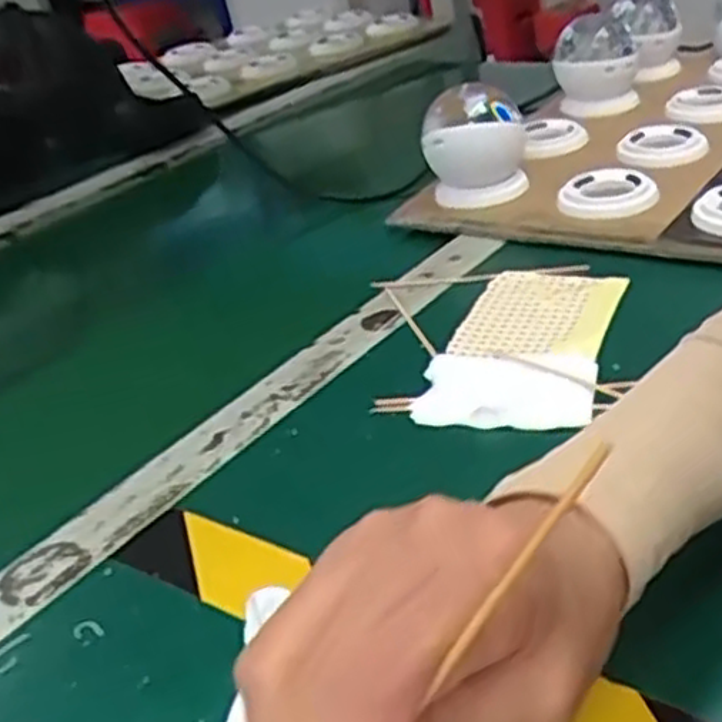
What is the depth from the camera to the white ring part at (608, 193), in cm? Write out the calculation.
Edge pixels: (556, 196), (658, 190)
Real span across the view: about 7.6 cm
Span in the image = sqrt((658 - 556)^2 + (196 - 190)^2) = 102 px
Focal length: about 940 px
Distance from the camera = focal length * real span / span in the image = 940 * 7.6 / 102 = 70.0 cm
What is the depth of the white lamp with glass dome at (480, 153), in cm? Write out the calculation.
Edge pixels: (474, 82), (474, 209)
Real span across the view: about 10.0 cm
Span in the image = 209 - 82 = 127 px
Distance from the camera = focal length * real span / span in the image = 940 * 10.0 / 127 = 74.0 cm
